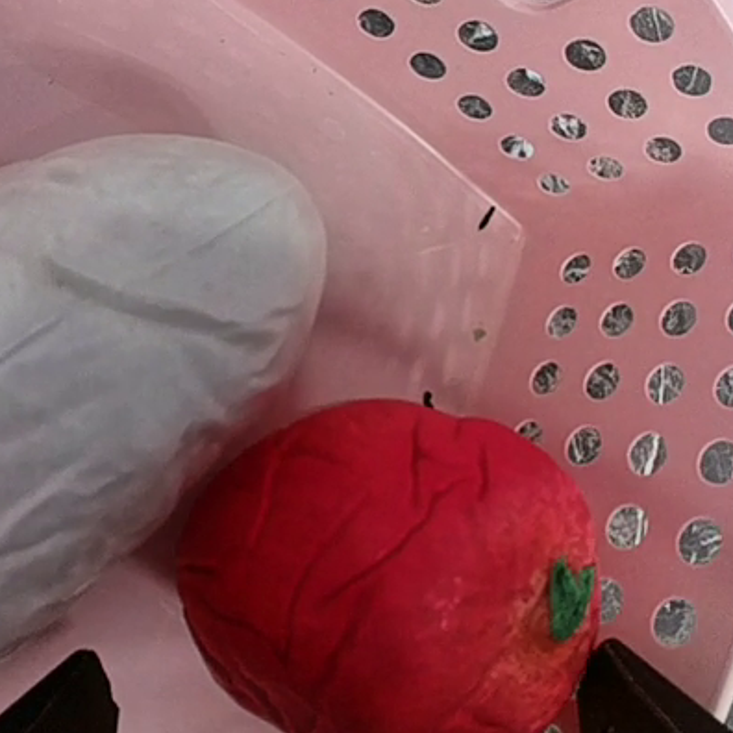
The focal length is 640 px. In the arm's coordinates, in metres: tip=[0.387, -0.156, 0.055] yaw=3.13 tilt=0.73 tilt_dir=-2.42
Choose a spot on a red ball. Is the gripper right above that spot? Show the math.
Red ball: at (389, 561)
Going straight down, the gripper lands at: (349, 686)
Gap right in the image ≈ -0.005 m (as if seen from straight overhead; perspective puts the point's pixel right of the landing spot)
Gap up in the image ≈ 0.027 m
Image right, in the arm's axes = (cos(yaw), sin(yaw)) = (cos(3.13), sin(3.13)) = (-1.000, 0.012)
Image up, in the arm's axes = (-sin(yaw), cos(yaw)) = (-0.012, -1.000)
Move = gap right * image right + gap up * image up = -0.005 * (-1.000, 0.012) + 0.027 * (-0.012, -1.000) = (0.005, -0.027) m
Target = tip + move = (0.387, -0.156) + (0.005, -0.027) = (0.392, -0.183) m
Distance to move = sqrt(0.005^2 + (-0.027)^2) = 0.027 m
Lined up (within 0.02 m)? 0.027 >= 0.02, so no
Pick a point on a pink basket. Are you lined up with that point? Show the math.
Pink basket: at (565, 189)
Going straight down, the gripper lands at: (349, 686)
Gap right in the image ≈ 0.074 m
Gap up in the image ≈ 0.095 m
Image right, in the arm's axes = (cos(yaw), sin(yaw)) = (cos(3.13), sin(3.13)) = (-1.000, 0.012)
Image up, in the arm's axes = (-sin(yaw), cos(yaw)) = (-0.012, -1.000)
Move = gap right * image right + gap up * image up = 0.074 * (-1.000, 0.012) + 0.095 * (-0.012, -1.000) = (-0.075, -0.094) m
Target = tip + move = (0.387, -0.156) + (-0.075, -0.094) = (0.312, -0.250) m
Distance to move = sqrt((-0.075)^2 + (-0.094)^2) = 0.120 m
Lined up (within 0.02 m)? 0.120 >= 0.02, so no
